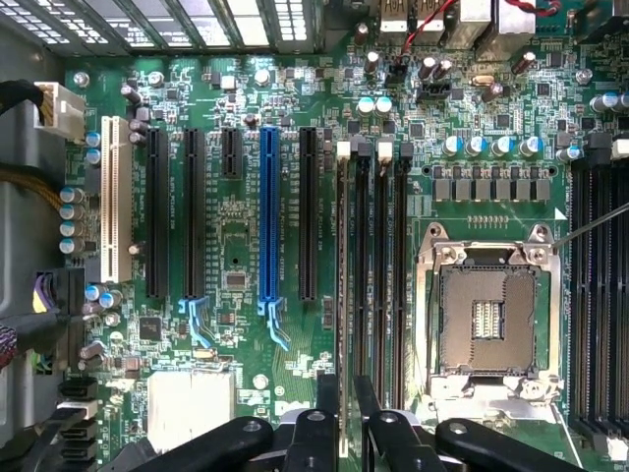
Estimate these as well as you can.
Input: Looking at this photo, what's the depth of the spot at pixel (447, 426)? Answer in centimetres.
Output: 9.1 centimeters.
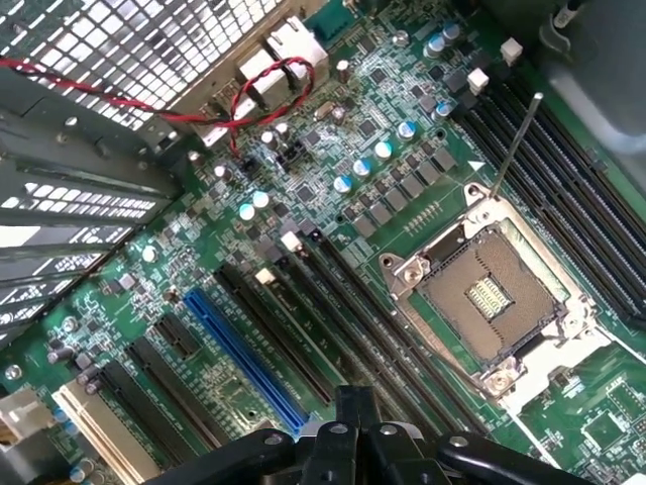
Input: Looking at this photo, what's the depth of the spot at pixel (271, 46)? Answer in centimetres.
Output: 17.5 centimeters.
